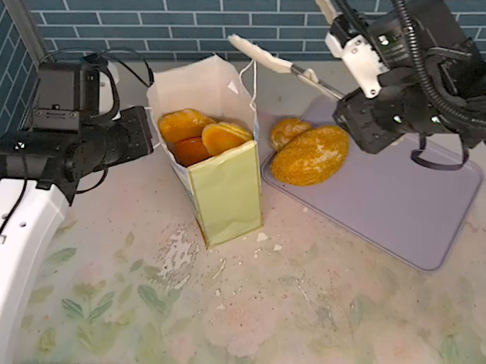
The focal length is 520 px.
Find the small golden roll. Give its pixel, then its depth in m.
(283, 132), 1.044 m
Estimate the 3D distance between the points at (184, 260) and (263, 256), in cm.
14.2
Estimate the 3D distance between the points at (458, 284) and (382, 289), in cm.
13.2
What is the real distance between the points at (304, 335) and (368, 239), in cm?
20.3
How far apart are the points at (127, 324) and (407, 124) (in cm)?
60.5
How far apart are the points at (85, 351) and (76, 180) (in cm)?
44.5
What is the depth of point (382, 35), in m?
0.464
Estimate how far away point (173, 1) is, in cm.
114.5
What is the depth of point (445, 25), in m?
0.453
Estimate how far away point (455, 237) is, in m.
0.950
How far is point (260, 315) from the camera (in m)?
0.873
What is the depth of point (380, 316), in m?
0.868
